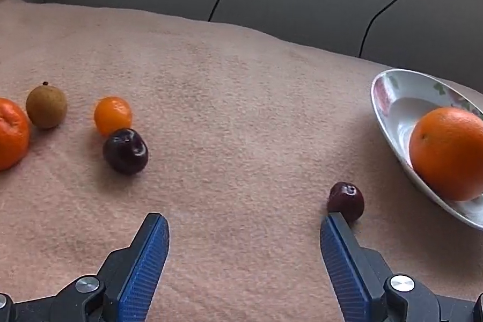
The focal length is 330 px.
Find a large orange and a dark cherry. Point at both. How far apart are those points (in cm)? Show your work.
Large orange: pixel (452, 147), depth ≈ 18.1 cm
Dark cherry: pixel (127, 154), depth ≈ 16.5 cm
Difference in the image plane ≈ 19.4 cm
Depth difference = 18.1 - 16.5 = 1.6 cm
Total distance = sqrt(difference in the image plane^2 + depth difference^2) = sqrt(19.4^2 + 1.6^2) = 19.5 cm
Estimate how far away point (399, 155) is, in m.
0.194
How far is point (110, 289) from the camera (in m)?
0.073
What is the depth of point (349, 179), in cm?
21.4
